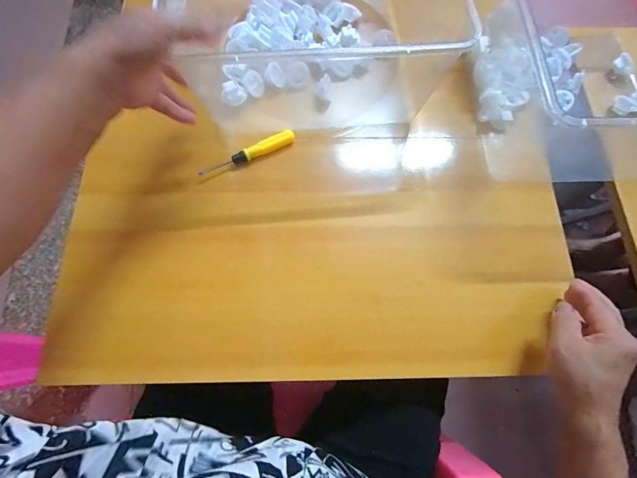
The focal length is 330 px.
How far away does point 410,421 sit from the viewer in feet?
1.423

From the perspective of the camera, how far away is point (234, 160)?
0.418 metres

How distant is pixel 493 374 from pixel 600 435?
0.096 meters

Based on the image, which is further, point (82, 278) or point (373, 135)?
point (373, 135)

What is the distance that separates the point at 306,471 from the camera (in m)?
0.267

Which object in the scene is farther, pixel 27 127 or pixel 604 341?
pixel 604 341

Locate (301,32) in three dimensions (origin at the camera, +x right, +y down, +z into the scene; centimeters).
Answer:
(-2.3, -29.2, 47.1)

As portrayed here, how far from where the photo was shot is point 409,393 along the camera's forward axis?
44.8 centimetres

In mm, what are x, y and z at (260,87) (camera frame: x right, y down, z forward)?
(-77, -203, 446)

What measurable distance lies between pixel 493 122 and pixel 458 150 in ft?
0.187

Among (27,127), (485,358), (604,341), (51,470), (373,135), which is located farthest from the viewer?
(373,135)

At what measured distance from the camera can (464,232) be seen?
40.8cm

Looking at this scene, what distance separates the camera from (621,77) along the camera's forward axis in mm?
474

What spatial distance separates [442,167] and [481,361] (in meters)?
0.246

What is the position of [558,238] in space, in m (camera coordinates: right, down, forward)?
(0.299, 0.000, 0.400)

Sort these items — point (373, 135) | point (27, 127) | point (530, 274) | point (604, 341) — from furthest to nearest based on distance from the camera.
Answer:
point (373, 135) > point (530, 274) > point (604, 341) > point (27, 127)

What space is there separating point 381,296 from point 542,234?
0.724 ft

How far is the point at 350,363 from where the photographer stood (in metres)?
0.357

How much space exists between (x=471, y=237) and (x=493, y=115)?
0.166m

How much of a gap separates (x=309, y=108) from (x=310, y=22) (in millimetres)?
131

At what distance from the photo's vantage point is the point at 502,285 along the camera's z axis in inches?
15.22

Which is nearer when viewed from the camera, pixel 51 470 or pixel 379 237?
pixel 51 470

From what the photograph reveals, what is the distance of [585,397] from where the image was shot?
26.7 cm
